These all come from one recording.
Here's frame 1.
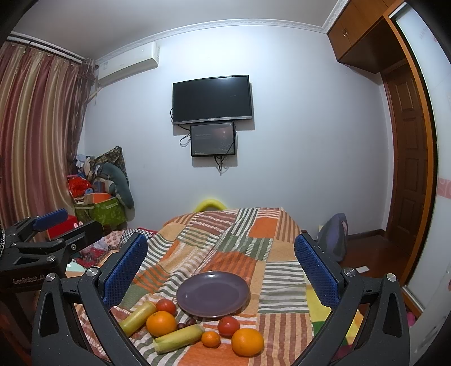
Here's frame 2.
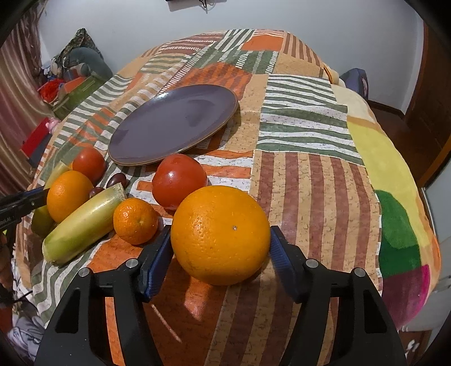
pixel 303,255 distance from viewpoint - 0.08 m
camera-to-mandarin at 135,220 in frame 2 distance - 0.12 m
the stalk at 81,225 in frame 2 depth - 0.11 m
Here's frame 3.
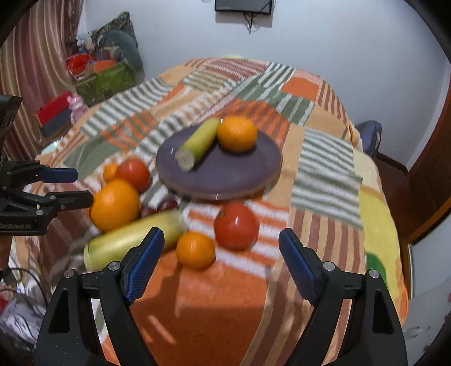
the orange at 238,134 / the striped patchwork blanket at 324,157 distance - 0.17 m
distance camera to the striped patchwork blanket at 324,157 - 0.28 m
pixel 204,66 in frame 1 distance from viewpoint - 1.42 m
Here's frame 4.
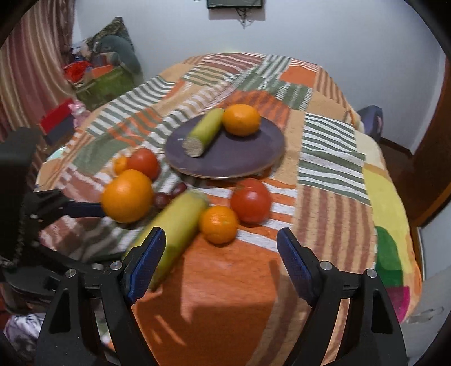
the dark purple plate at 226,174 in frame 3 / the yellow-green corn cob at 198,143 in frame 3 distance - 0.06 m
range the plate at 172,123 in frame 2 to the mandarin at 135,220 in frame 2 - 0.16 m
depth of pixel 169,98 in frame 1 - 1.51 m
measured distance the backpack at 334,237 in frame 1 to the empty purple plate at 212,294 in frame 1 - 1.34 m
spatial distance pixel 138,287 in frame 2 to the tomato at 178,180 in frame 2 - 0.08 m
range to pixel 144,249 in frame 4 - 0.09 m
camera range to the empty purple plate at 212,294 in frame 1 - 0.40 m
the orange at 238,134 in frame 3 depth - 0.25 m
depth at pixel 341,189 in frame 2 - 0.13 m
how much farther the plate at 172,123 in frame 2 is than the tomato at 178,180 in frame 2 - 0.10 m
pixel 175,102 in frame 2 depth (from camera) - 0.26 m
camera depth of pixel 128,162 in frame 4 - 0.22 m
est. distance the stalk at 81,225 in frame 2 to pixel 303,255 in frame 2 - 0.17 m
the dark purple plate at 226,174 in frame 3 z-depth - 0.24 m
